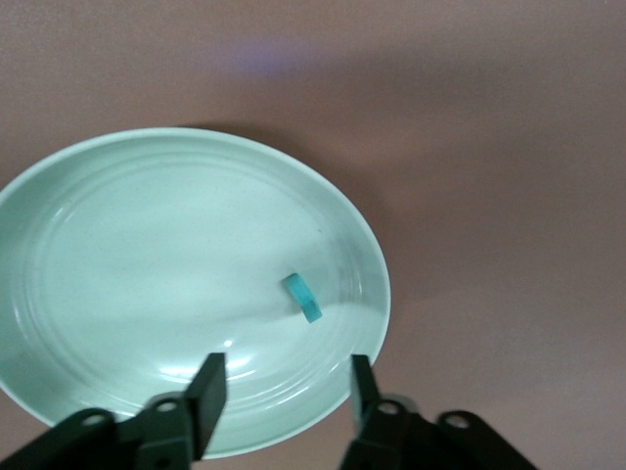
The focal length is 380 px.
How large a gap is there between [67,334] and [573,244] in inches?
11.49

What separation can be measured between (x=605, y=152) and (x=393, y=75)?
12.8 centimetres

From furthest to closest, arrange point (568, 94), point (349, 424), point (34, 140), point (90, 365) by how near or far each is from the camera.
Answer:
point (349, 424) → point (90, 365) → point (568, 94) → point (34, 140)

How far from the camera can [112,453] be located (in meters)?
0.10

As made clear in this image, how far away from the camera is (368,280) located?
19.3 centimetres

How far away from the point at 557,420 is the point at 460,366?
11.7cm

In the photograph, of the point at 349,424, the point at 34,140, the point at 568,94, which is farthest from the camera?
the point at 349,424

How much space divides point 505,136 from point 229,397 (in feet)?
0.70

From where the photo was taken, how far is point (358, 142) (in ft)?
0.60

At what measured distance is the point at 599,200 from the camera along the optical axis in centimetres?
21.4

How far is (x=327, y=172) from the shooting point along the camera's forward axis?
0.19 meters

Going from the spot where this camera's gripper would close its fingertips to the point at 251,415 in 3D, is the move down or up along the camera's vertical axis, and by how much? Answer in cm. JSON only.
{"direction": "down", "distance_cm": 5.2}

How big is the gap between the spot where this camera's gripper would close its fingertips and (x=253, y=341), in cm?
6.1

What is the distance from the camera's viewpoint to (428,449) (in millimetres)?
103

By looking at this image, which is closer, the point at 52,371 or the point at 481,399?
the point at 52,371

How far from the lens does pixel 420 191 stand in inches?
7.78

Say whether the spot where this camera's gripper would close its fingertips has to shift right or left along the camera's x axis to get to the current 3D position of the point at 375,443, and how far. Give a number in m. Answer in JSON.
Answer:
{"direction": "right", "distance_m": 0.026}

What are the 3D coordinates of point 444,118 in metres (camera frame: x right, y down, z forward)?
(0.062, -0.057, 0.183)

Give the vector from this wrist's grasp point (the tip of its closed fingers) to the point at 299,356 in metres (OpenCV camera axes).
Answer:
(0.002, 0.012, 0.061)

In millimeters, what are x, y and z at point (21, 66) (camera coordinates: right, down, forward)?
(-118, -68, 150)

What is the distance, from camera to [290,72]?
0.540ft

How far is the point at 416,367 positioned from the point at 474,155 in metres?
0.14

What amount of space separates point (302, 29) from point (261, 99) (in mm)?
33

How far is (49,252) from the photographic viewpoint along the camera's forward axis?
178mm

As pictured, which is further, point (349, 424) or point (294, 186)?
point (349, 424)

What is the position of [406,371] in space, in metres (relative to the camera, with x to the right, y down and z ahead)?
(0.061, 0.091, 0.254)

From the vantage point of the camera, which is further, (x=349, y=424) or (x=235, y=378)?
(x=349, y=424)
